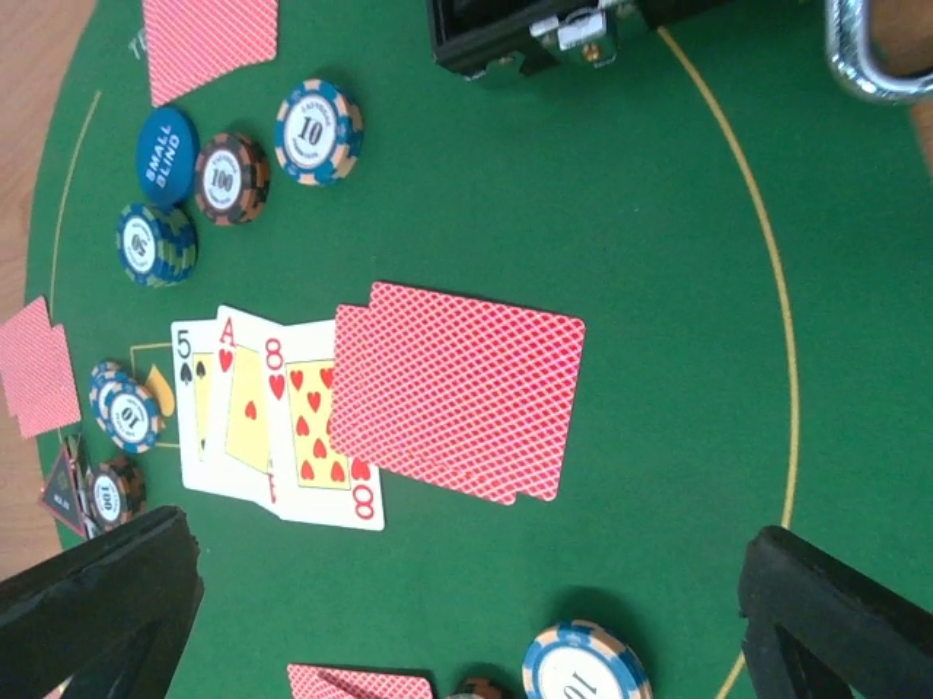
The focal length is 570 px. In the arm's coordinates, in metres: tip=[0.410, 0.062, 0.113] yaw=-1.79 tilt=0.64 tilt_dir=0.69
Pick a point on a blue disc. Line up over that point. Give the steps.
Blue disc: pixel (168, 153)
Spot straight below the gripper: (633, 438)
Offset right in the picture: about -0.231 m
Offset up in the picture: about 0.117 m
Picture right, in the arm's axes = (cos(yaw), sin(yaw)) = (cos(-1.79), sin(-1.79)) = (-0.217, -0.976)
Picture up, in the arm's axes = (-sin(yaw), cos(yaw)) = (0.976, -0.217)
Move = offset right * picture right + offset up * picture up = -0.231 * (-0.217, -0.976) + 0.117 * (0.976, -0.217) = (0.164, 0.200) m
Goal = tip + move = (0.410, 0.062) + (0.164, 0.200) = (0.574, 0.262) m
Distance to move = sqrt(0.164^2 + 0.200^2) = 0.259 m
Lined up before the move (within 0.02 m)? 0.259 >= 0.02, so no
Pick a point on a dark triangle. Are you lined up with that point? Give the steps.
Dark triangle: pixel (63, 488)
Spot straight below the gripper: (633, 438)
Offset right in the picture: about -0.349 m
Offset up in the picture: about -0.075 m
Picture right, in the arm's axes = (cos(yaw), sin(yaw)) = (cos(-1.79), sin(-1.79)) = (-0.217, -0.976)
Picture up, in the arm's axes = (-sin(yaw), cos(yaw)) = (0.976, -0.217)
Move = offset right * picture right + offset up * picture up = -0.349 * (-0.217, -0.976) + (-0.075) * (0.976, -0.217) = (0.003, 0.357) m
Goal = tip + move = (0.410, 0.062) + (0.003, 0.357) = (0.413, 0.419) m
Distance to move = sqrt(0.003^2 + 0.357^2) = 0.357 m
Lined up (within 0.02 m)? 0.357 >= 0.02, so no
